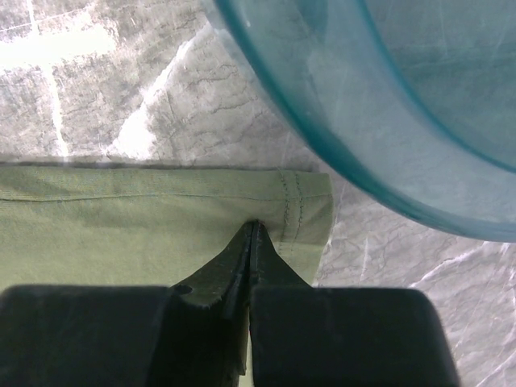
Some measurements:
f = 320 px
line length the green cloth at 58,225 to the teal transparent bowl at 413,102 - 14 cm
